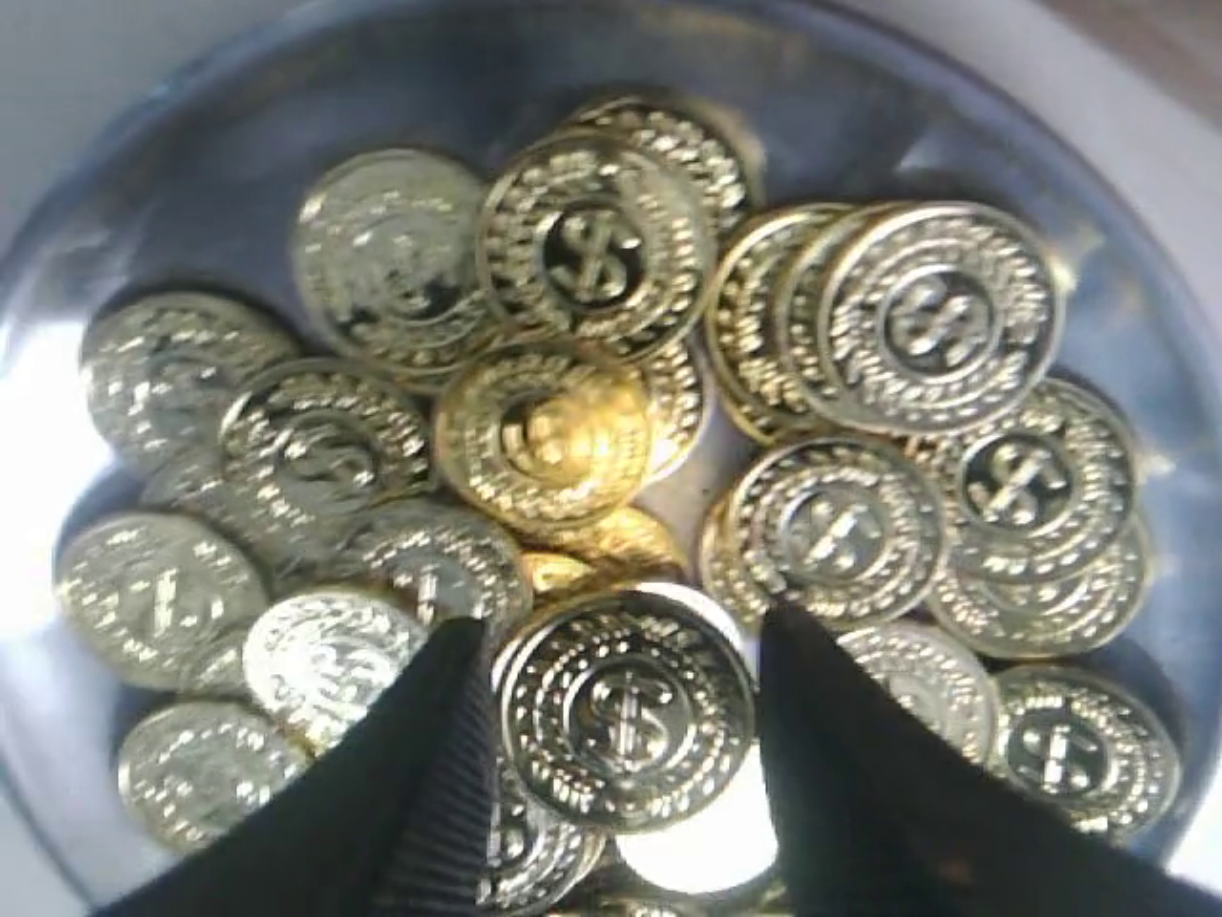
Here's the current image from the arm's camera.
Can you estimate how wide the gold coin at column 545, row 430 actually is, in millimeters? 34 millimeters
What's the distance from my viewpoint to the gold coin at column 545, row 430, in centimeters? 14.5 centimeters
